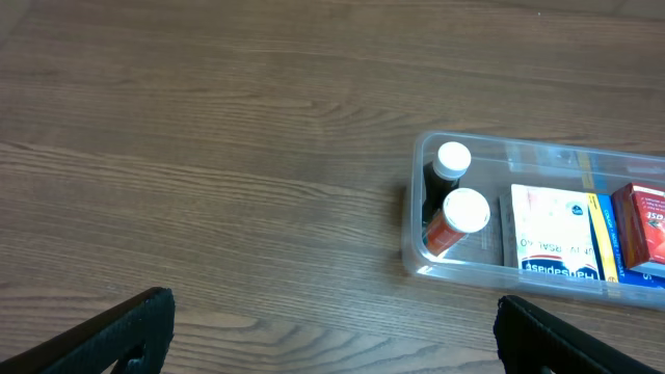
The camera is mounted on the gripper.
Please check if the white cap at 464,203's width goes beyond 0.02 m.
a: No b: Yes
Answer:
b: Yes
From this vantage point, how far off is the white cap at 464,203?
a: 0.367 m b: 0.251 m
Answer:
b: 0.251 m
